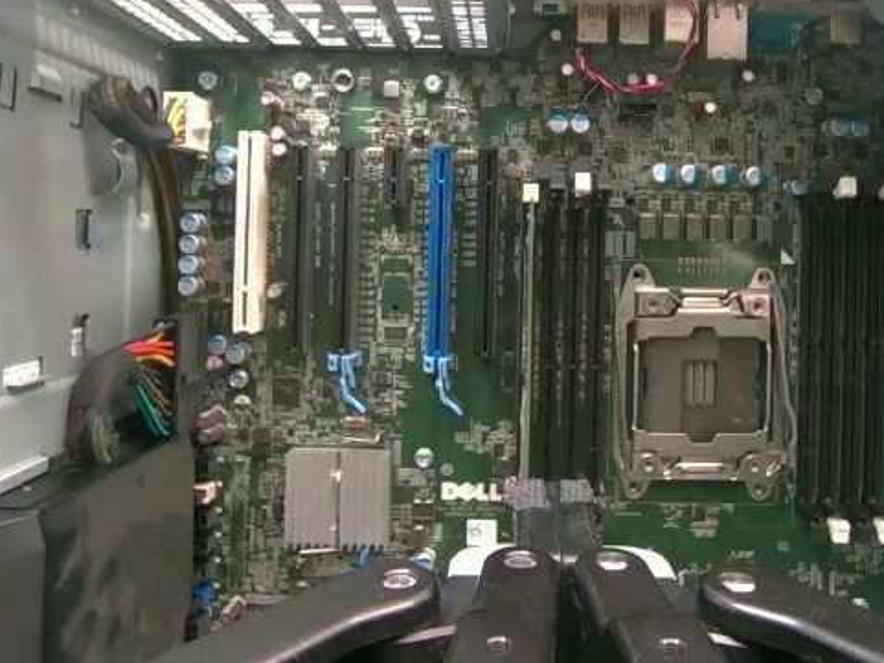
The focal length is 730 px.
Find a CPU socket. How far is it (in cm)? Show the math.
Pixel: (701, 382)
Opposite edges: (702, 289), (702, 480)
Span in the image = 480 − 289 = 191 px
Real span ≈ 8.4 cm
Depth = focal length × real span / span in the image = 730 × 8.4 / 191 = 32.1 cm
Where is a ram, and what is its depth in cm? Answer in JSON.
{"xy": [528, 335], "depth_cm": 31.9}
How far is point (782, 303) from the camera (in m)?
0.320
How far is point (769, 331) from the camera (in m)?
0.317
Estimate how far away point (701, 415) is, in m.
0.320
